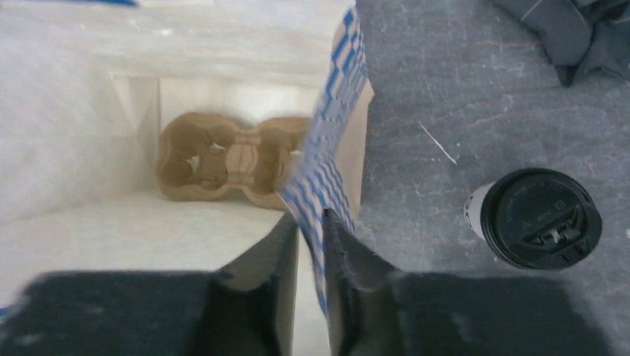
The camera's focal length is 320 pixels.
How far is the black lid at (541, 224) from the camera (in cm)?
26.6
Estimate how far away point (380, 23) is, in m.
0.41
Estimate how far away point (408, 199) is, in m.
0.40
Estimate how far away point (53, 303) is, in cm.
3.2
